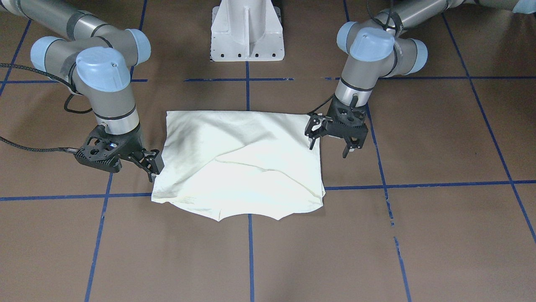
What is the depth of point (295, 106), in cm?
96.4
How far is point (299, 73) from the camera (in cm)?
101.9
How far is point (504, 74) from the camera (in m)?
1.064
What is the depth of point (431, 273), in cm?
75.7
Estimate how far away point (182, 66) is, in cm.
101.3
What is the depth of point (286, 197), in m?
0.821
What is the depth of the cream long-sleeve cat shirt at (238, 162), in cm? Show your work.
Edge pixels: (238, 110), (238, 214)
Real span ≈ 32.4 cm
Apparent span = 214 - 110 = 104 px
Focal length ≈ 290 px
Depth = focal length · real span / apparent span = 290 · 32.4 / 104 = 90.3 cm
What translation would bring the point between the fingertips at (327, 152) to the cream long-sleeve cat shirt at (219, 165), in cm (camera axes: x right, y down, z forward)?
-29.9, 3.7, 5.2
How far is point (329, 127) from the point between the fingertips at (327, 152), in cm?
9.2
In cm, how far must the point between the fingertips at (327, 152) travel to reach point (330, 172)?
11.5
